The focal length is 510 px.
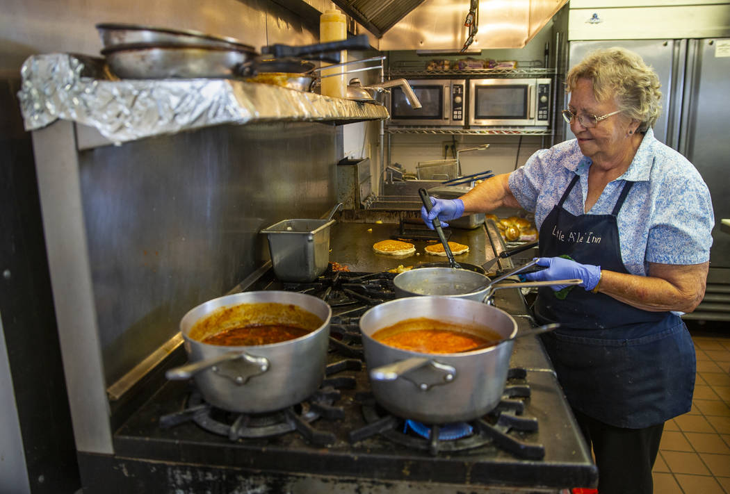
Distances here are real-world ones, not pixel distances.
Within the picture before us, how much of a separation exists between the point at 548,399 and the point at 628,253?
2.38 ft

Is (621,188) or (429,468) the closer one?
(429,468)

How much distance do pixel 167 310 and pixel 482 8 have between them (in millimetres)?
4096

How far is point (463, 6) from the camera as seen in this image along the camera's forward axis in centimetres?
450

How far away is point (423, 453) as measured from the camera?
1.02m

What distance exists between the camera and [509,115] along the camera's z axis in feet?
15.9

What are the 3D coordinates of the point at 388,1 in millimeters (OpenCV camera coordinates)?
(146, -1538, 3227)

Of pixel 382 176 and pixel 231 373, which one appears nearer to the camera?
pixel 231 373

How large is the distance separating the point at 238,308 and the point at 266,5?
4.57 feet

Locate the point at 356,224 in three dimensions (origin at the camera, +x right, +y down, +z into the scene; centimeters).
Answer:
(-6, -15, 338)

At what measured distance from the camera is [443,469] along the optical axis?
1005 mm

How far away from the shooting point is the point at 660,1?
3.98 metres

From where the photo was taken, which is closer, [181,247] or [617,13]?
[181,247]

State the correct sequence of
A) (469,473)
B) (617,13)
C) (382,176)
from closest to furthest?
(469,473)
(617,13)
(382,176)

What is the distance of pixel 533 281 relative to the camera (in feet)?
5.65

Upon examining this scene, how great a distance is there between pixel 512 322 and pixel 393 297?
794 mm

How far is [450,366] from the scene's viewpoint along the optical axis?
0.97 meters

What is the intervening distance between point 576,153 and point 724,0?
3145mm

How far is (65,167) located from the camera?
39.0 inches

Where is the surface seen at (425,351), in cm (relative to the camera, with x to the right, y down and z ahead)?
(14, 24, 119)

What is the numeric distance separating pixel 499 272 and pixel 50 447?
1604 millimetres

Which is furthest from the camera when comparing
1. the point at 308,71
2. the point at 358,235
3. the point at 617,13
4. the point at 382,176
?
the point at 382,176

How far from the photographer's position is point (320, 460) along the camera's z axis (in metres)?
1.03
